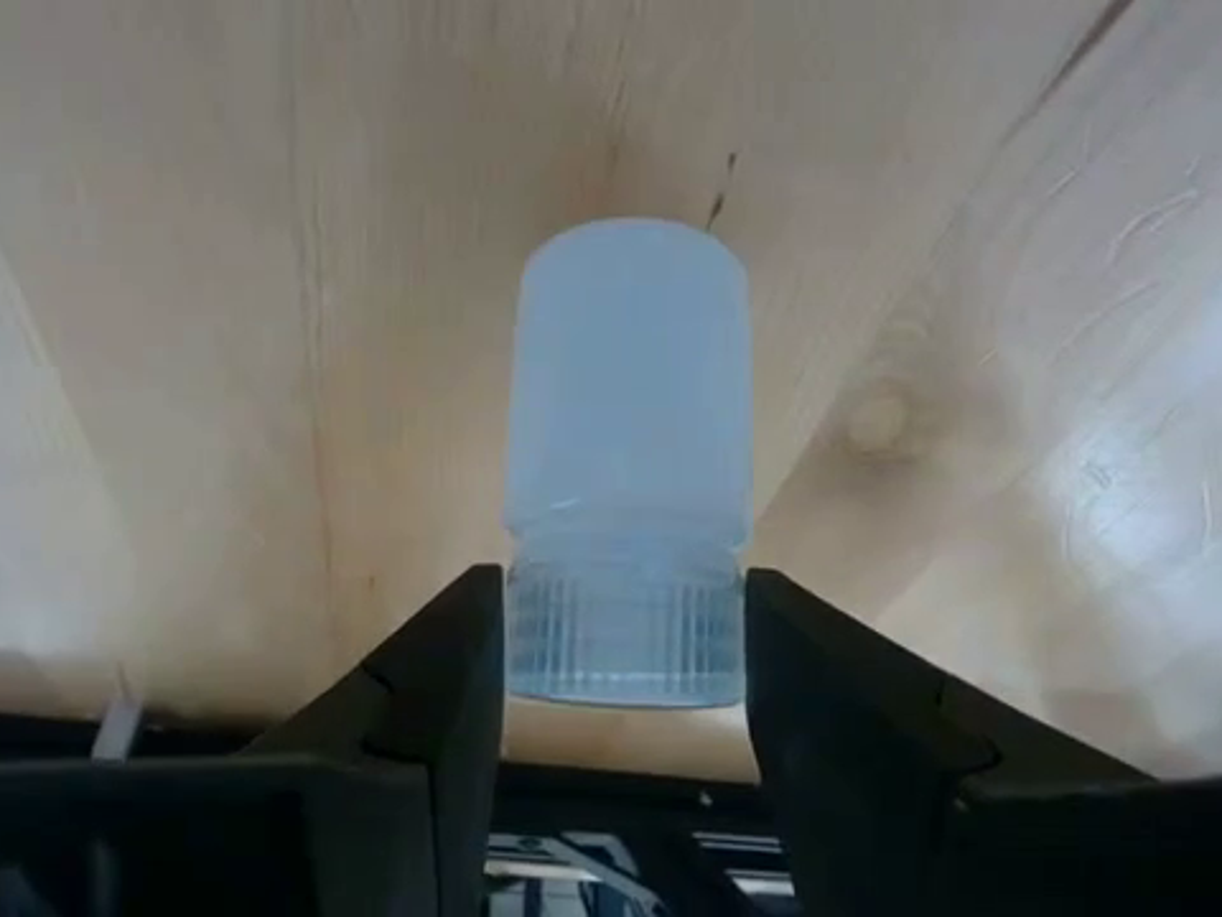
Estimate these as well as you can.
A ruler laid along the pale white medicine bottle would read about 6.3 cm.
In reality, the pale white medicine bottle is 3.2 cm wide.
